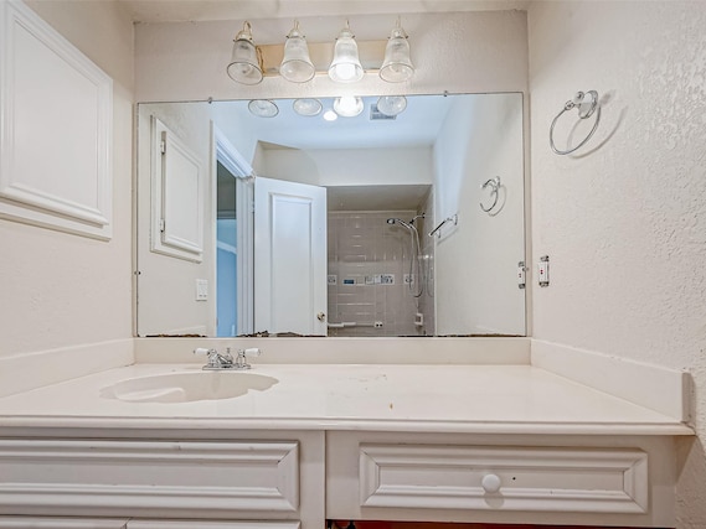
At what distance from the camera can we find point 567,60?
1.25 metres

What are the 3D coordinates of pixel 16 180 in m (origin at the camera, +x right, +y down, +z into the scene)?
(-0.84, -0.21, 0.95)

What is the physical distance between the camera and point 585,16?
116cm

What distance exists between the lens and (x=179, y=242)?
62.0 inches

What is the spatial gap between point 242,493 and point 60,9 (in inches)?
56.4

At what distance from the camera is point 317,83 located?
1551 millimetres

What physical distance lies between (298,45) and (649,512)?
5.42ft

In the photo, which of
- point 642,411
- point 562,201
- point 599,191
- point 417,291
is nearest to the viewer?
point 642,411

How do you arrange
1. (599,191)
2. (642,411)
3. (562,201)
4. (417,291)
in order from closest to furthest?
1. (642,411)
2. (599,191)
3. (562,201)
4. (417,291)

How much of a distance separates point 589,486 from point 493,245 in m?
0.90

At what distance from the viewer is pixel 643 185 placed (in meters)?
0.92

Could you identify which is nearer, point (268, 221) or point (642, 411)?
point (642, 411)

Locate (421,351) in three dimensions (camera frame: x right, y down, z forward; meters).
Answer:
(0.26, 0.33, 1.50)

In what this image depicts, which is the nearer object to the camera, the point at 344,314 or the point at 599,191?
the point at 599,191

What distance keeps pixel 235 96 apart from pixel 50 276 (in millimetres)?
934

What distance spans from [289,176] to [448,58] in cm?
77

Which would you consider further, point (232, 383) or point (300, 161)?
point (300, 161)

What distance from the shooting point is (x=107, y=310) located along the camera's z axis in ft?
4.43

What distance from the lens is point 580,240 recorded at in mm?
1177

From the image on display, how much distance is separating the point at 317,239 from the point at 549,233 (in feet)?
2.76

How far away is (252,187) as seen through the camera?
5.27 feet

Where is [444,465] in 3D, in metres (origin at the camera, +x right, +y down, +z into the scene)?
(0.20, 0.43, 0.85)

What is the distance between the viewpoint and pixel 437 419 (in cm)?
85
